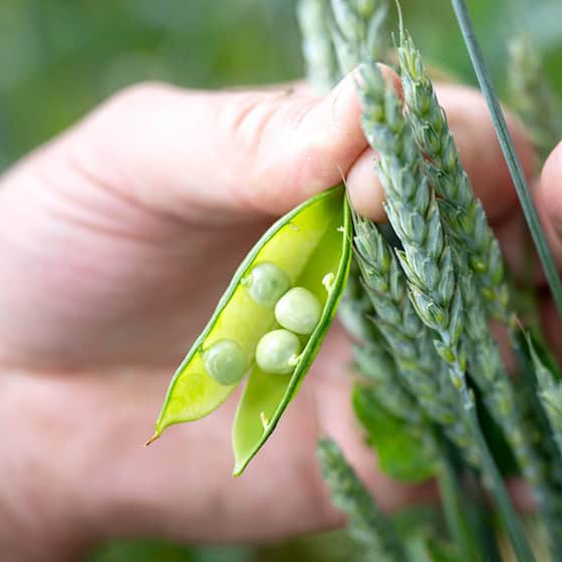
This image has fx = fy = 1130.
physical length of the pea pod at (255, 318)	55 mm
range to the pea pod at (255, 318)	200 mm
